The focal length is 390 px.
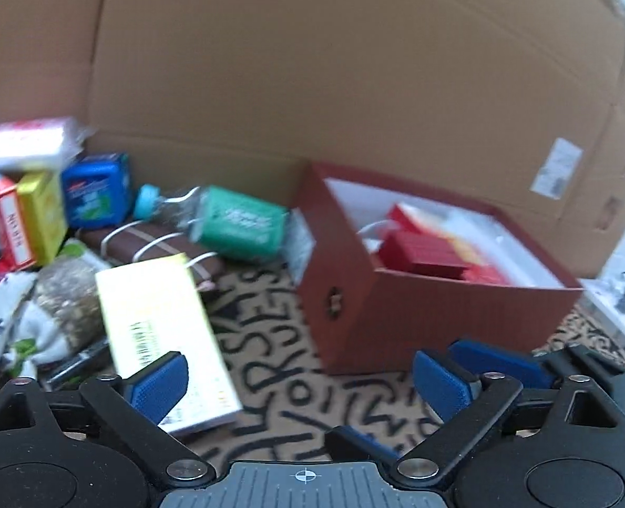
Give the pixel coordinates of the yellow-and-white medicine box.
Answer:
(165,345)

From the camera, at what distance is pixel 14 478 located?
4.5 centimetres

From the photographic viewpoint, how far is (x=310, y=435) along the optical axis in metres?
0.252

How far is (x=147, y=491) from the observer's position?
52 mm

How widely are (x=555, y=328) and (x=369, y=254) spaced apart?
284 millimetres

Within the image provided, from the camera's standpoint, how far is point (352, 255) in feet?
0.930

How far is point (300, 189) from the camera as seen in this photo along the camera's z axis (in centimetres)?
40.4

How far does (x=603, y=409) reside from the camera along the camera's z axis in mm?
68

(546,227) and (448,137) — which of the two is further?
(546,227)

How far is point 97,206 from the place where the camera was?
11.87 inches

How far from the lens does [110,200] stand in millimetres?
304

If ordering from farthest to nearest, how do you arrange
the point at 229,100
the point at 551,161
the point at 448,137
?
the point at 551,161 → the point at 448,137 → the point at 229,100

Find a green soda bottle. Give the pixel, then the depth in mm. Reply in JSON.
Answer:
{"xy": [229, 219], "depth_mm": 355}

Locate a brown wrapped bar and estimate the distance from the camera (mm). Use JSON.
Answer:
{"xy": [150, 243], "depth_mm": 307}

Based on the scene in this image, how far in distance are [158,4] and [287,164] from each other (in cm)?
20.5

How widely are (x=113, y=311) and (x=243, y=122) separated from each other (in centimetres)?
21.7

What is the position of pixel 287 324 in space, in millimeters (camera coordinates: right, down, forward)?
(-22, 63, 347)

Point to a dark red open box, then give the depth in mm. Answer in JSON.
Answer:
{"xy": [422, 272], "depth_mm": 262}

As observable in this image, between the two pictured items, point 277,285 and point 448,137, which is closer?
point 277,285

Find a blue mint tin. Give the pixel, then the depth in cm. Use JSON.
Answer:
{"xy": [96, 190], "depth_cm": 29.6}

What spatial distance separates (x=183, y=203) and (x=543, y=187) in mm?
495

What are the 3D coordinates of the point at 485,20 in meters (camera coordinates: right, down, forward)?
(0.191, -0.255, 0.344)
